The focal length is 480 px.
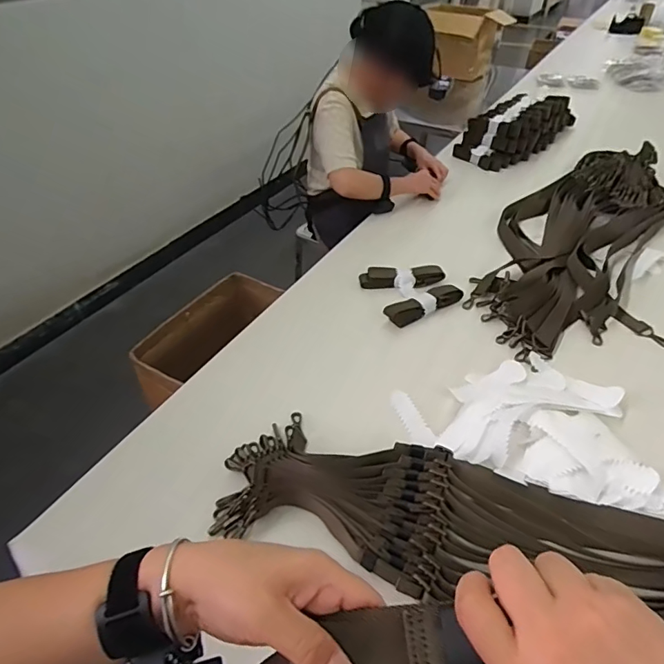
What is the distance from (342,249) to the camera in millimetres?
1261

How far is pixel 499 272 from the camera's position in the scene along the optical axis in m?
1.098

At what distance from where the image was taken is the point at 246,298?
134.3 centimetres

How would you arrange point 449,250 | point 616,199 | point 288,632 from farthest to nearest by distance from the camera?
point 616,199 > point 449,250 > point 288,632

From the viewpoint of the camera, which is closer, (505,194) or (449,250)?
(449,250)

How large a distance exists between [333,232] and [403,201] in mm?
233

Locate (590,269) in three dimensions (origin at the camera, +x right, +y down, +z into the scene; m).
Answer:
(0.606, -0.146, 1.113)

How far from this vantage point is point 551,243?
4.148 feet

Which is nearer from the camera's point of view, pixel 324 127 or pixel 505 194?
pixel 324 127

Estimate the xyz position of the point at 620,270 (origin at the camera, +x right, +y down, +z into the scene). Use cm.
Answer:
(69.0, -14.6, 113.8)

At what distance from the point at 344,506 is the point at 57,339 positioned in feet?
6.831

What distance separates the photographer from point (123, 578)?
0.303 meters

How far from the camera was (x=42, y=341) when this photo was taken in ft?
7.059

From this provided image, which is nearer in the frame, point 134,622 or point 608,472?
point 134,622

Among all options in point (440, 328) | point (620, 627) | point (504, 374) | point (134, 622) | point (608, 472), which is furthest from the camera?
point (440, 328)

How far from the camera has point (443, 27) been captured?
94.06 inches

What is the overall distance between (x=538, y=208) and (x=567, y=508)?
0.962 meters

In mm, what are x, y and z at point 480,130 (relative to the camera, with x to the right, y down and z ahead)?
(513, -700, 1648)

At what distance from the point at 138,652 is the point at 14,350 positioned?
213.5 cm

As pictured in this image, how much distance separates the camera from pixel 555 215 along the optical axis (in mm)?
1344

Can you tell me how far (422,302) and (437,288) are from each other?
0.264 feet

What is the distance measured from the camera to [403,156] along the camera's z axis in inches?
64.79

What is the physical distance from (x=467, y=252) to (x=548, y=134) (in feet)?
2.862
